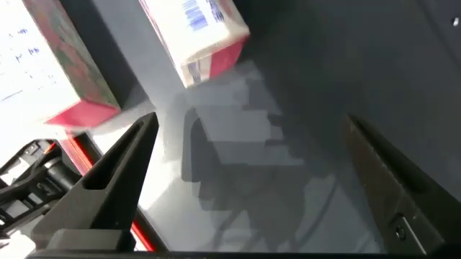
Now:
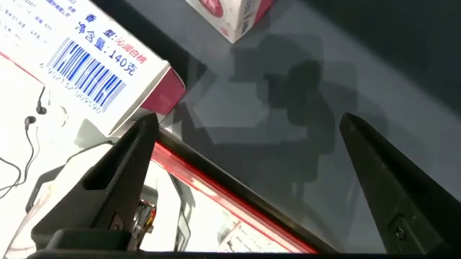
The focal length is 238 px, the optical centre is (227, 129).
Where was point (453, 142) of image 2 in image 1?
[343, 240]
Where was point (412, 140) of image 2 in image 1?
[308, 226]
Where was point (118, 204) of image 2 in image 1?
on the gripper
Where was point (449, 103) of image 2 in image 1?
[353, 203]
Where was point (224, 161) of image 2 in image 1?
hidden
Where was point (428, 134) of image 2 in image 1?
[324, 225]
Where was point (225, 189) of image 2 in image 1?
hidden
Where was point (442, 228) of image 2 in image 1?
on the gripper
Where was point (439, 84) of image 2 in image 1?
[350, 184]
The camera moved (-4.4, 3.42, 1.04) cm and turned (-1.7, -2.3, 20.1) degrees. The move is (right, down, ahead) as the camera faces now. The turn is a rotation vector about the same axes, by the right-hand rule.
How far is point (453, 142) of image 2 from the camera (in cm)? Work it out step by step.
Same point in image 1: (343, 240)
Lens distortion: small
Corrected for the turn = (343, 240) rotated by (1.7, 2.3, -20.1) degrees = (384, 186)
Disparity in x = 384 - 453 = -69 px
Pixels from centre = 384 - 227 = 157 px
Depth = (focal length * move right - pixels from centre * move ahead) / disparity = (238 * (-4.4) - 157 * 1.04) / (-69) = (-1047.2 - 163.28) / (-69) = -1210.48 / (-69) = 17.5 cm
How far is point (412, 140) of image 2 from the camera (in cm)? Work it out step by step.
Same point in image 1: (308, 226)
Lens distortion: small
Corrected for the turn = (308, 226) rotated by (1.7, 2.3, -20.1) degrees = (345, 184)
Disparity in x = 345 - 412 = -67 px
Pixels from centre = 345 - 227 = 118 px
Depth = (focal length * move right - pixels from centre * move ahead) / disparity = (238 * (-4.4) - 118 * 1.04) / (-67) = (-1047.2 - 122.72) / (-67) = -1169.92 / (-67) = 17.5 cm
